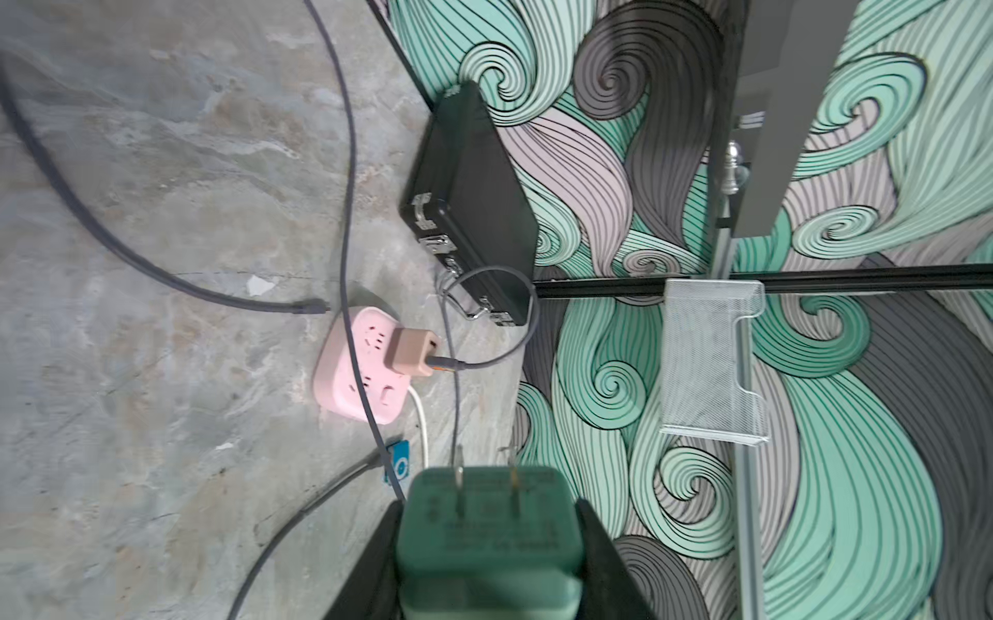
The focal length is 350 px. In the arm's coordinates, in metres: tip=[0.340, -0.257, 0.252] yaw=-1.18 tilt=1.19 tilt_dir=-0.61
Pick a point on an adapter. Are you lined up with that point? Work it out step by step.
Adapter: pixel (489, 536)
Going straight down, the gripper lands at: (112, 423)
Offset right in the picture ≈ -0.021 m, ignoring height (the point only appears right of the landing spot because of the viewpoint)
Offset up in the picture ≈ 0.006 m, ignoring height (the point only appears below the landing spot because of the viewpoint)
Picture right, in the arm's axes = (cos(yaw), sin(yaw)) = (cos(-1.18), sin(-1.18)) = (0.381, -0.925)
Picture up, in the arm's axes = (-sin(yaw), cos(yaw)) = (0.925, 0.381)
Move = offset right * picture right + offset up * picture up = -0.021 * (0.381, -0.925) + 0.006 * (0.925, 0.381) = (-0.002, 0.022) m
Target = tip + move = (0.340, -0.257) + (-0.002, 0.022) = (0.338, -0.235) m
Length of the move = sqrt((-0.002)^2 + 0.022^2) = 0.022 m
Lined up (within 0.02 m)? 0.022 >= 0.02, so no
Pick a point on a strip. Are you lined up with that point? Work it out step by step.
Strip: pixel (337, 380)
Going straight down, the gripper lands at: (112, 423)
Offset right in the picture ≈ 0.128 m
Offset up in the picture ≈ 0.011 m
Picture right, in the arm's axes = (cos(yaw), sin(yaw)) = (cos(-1.18), sin(-1.18)) = (0.381, -0.925)
Picture up, in the arm's axes = (-sin(yaw), cos(yaw)) = (0.925, 0.381)
Move = offset right * picture right + offset up * picture up = 0.128 * (0.381, -0.925) + 0.011 * (0.925, 0.381) = (0.059, -0.114) m
Target = tip + move = (0.340, -0.257) + (0.059, -0.114) = (0.399, -0.371) m
Length of the move = sqrt(0.059^2 + (-0.114)^2) = 0.128 m
Lined up (within 0.02 m)? 0.128 >= 0.02, so no
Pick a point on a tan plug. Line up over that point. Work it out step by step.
Tan plug: pixel (411, 351)
Going straight down, the gripper lands at: (112, 423)
Offset right in the picture ≈ 0.184 m
Offset up in the picture ≈ 0.032 m
Picture right, in the arm's axes = (cos(yaw), sin(yaw)) = (cos(-1.18), sin(-1.18)) = (0.381, -0.925)
Picture up, in the arm's axes = (-sin(yaw), cos(yaw)) = (0.925, 0.381)
Move = offset right * picture right + offset up * picture up = 0.184 * (0.381, -0.925) + 0.032 * (0.925, 0.381) = (0.100, -0.158) m
Target = tip + move = (0.340, -0.257) + (0.100, -0.158) = (0.440, -0.415) m
Length of the move = sqrt(0.100^2 + (-0.158)^2) = 0.187 m
Lined up already (within 0.02 m)? 0.187 >= 0.02, so no
